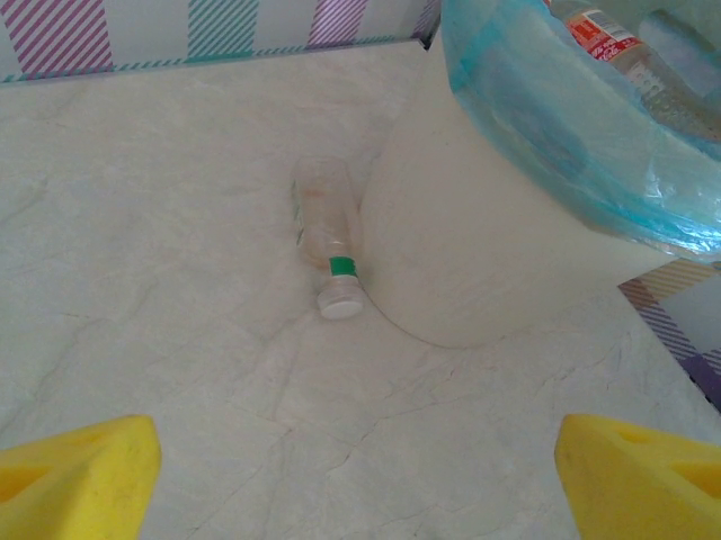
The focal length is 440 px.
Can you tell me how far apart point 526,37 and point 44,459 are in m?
0.238

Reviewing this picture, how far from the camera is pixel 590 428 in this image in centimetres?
8.1

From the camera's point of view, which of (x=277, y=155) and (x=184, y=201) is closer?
(x=184, y=201)

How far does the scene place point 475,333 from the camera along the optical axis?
1.385 ft

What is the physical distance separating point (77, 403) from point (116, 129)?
0.277 meters

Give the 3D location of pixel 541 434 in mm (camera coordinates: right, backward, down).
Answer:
(191, -448, 167)

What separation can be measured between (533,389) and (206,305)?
0.346m

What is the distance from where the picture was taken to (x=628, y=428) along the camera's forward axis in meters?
0.082

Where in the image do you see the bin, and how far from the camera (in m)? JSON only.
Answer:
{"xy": [484, 248], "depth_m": 0.308}

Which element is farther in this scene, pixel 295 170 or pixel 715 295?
pixel 715 295

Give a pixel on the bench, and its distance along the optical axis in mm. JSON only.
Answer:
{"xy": [169, 281], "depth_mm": 395}

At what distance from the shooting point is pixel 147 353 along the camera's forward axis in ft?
1.183

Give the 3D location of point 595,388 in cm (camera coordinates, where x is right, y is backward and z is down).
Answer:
(27.5, -50.1, 13.4)

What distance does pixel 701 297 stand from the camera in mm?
586

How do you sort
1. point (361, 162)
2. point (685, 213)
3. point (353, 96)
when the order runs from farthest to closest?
point (353, 96)
point (361, 162)
point (685, 213)

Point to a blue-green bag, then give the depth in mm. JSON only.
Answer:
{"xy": [563, 146], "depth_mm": 215}

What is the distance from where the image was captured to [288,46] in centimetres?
61.7

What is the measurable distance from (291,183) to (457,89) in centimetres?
28.1

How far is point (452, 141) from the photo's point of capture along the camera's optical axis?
28.1 cm

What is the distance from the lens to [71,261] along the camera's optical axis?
0.375 metres
